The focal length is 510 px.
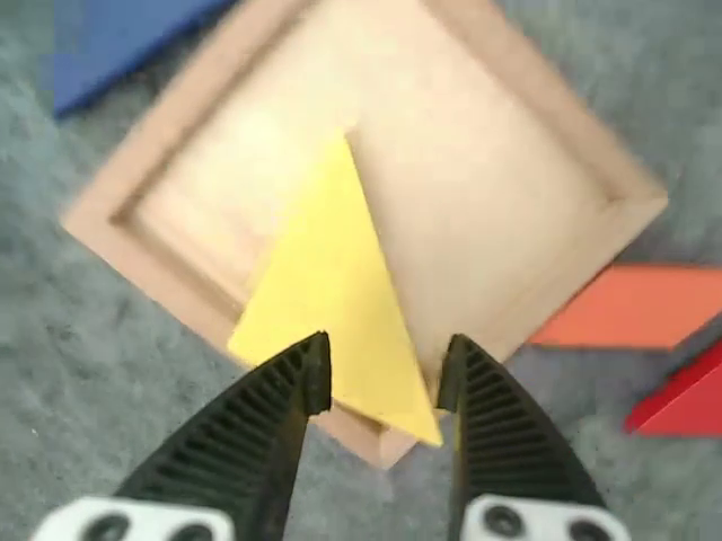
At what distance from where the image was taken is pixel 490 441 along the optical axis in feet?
0.296

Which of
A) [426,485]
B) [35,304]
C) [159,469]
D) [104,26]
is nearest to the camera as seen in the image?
[159,469]

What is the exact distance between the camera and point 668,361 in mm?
166

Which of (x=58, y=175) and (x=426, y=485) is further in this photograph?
(x=426, y=485)

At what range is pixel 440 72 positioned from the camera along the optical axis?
13.9 centimetres

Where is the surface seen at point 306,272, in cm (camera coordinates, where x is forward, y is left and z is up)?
(13.7, 1.8, 0.0)

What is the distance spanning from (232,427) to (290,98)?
8.9 centimetres

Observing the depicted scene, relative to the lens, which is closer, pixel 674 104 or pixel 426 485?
pixel 674 104

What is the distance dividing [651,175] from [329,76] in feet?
0.322

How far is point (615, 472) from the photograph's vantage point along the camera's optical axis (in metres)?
0.174

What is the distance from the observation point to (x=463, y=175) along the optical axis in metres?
0.146

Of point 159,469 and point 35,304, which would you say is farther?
point 35,304

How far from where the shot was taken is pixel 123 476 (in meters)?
0.166

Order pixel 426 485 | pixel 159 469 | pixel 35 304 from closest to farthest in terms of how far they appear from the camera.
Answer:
pixel 159 469 < pixel 35 304 < pixel 426 485

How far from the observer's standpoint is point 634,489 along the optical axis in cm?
17.6

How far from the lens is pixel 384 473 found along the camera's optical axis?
17.1 cm

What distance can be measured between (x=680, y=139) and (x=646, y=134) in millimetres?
11

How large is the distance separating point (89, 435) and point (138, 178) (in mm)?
86

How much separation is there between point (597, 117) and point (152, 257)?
0.128m

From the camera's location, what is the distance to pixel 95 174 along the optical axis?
0.144 m

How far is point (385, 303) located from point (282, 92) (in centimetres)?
6.4

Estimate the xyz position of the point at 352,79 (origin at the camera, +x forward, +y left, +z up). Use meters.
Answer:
(0.139, 0.005, 0.052)

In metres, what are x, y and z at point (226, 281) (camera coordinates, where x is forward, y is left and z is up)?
(0.150, 0.043, -0.003)
